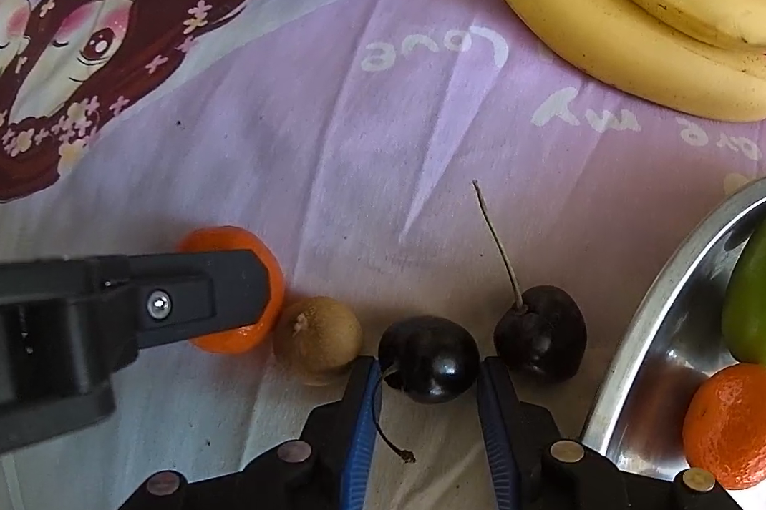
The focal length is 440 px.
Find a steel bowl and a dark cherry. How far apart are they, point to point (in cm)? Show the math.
Steel bowl: at (646, 322), depth ≈ 10.2 cm
Dark cherry: at (429, 359), depth ≈ 11.2 cm
Difference across the image ≈ 5.7 cm
Depth difference = 11.2 - 10.2 = 1.0 cm
Total distance = √(difference across the image² + depth difference²) = √(5.7² + 1.0²) = 5.8 cm
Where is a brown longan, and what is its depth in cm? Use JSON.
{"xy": [318, 340], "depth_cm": 11.4}
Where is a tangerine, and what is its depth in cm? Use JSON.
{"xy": [741, 425], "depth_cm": 9.5}
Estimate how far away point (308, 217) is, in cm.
13.8
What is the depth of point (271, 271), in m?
0.116
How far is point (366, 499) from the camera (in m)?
0.117
